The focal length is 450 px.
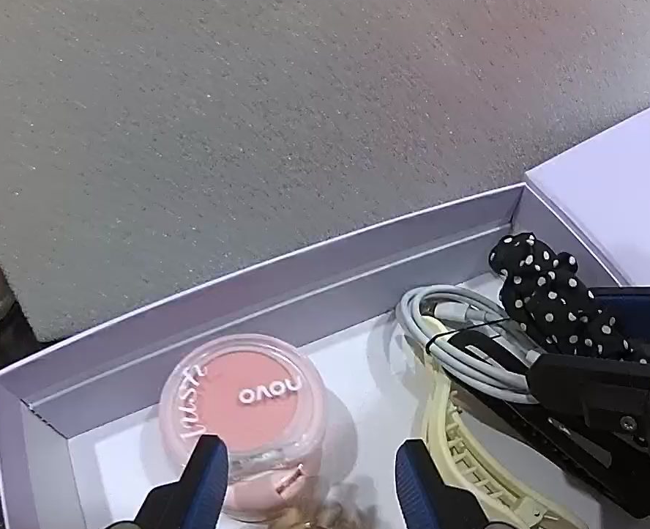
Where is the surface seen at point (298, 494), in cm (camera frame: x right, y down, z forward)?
(-0.8, 7.4, 13.1)

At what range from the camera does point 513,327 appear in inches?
6.22

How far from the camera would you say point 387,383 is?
0.175 meters

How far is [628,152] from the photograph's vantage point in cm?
17.0

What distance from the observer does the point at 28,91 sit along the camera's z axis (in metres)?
0.125

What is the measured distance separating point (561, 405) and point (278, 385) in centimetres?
9.0

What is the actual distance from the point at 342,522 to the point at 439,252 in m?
0.112

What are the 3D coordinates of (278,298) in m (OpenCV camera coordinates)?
(-0.016, 0.012, 0.159)

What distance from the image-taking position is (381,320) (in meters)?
0.194

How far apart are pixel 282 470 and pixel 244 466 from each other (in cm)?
1.2

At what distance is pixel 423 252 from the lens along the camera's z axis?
0.587 feet

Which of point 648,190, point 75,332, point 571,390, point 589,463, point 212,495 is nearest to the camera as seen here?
point 212,495

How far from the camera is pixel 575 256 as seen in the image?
162 millimetres

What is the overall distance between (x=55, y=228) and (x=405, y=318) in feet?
0.477

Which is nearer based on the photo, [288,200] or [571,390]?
[571,390]

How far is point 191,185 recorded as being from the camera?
0.165 m

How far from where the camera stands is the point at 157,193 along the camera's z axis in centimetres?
16.3

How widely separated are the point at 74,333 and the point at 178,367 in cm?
8.4

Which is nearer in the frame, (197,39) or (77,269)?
(197,39)

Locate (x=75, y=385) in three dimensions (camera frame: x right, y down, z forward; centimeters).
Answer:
(-8.8, 4.0, 13.7)

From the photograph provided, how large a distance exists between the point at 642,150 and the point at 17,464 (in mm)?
280

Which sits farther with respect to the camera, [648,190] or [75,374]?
[648,190]

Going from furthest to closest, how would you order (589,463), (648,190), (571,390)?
(648,190) > (589,463) > (571,390)
